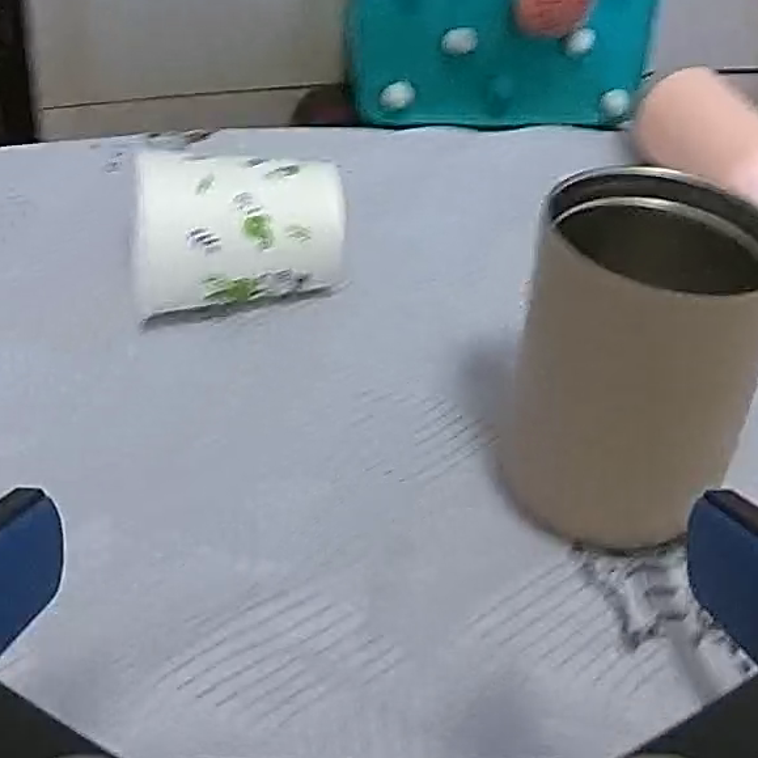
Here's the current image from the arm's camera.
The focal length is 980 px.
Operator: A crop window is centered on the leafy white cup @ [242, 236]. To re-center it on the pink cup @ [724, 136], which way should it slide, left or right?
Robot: right
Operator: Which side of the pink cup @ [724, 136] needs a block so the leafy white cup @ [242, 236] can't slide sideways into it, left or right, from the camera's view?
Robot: left
